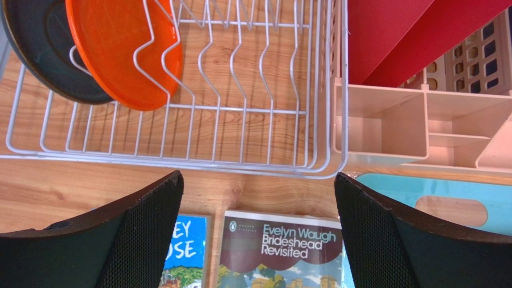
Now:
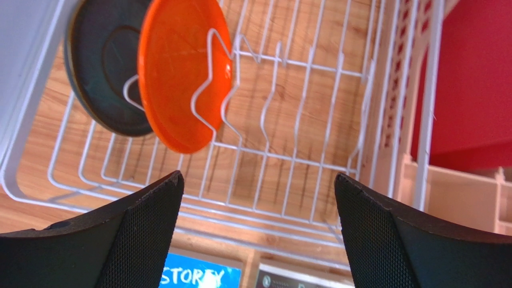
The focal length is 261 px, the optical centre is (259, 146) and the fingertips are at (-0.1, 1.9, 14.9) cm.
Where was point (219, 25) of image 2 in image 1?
out of view
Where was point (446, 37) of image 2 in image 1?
out of view
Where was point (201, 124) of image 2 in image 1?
[153, 85]
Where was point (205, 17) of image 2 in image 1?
out of view
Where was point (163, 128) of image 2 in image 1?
[115, 90]
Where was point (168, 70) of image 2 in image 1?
[109, 35]
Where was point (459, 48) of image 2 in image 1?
out of view
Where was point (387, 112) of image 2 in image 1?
[321, 52]
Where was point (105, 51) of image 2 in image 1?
[45, 20]
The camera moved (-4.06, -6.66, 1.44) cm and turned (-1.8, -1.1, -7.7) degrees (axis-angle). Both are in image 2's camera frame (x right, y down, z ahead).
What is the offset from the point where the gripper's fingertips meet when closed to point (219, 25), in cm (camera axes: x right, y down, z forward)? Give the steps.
Same point in image 1: out of view, so can't triangulate
Estimated depth ≈ 26.2 cm
Right of the camera = (x - centre x) × depth / focal length = (219 - 259) × 26.2 / 261 = -4.0 cm
Down from the camera = (y - centre y) × depth / focal length = (25 - 146) × 26.2 / 261 = -12.1 cm
From the fingertips = (right, down, depth) - fingertips = (-4.0, -12.1, 26.2) - (-0.1, 1.9, 14.9) = (-3.9, -14.0, 11.3) cm
Between the fingers? no
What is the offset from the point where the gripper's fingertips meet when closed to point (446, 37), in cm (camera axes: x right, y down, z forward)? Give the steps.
Same point in image 1: out of view, so can't triangulate
Estimated depth ≈ 23.6 cm
Right of the camera ≈ 17.2 cm
Down from the camera ≈ -10.0 cm
From the fingertips = (right, down, depth) - fingertips = (17.2, -10.0, 23.6) - (-0.1, 1.9, 14.9) = (17.3, -11.9, 8.7) cm
Between the fingers? no
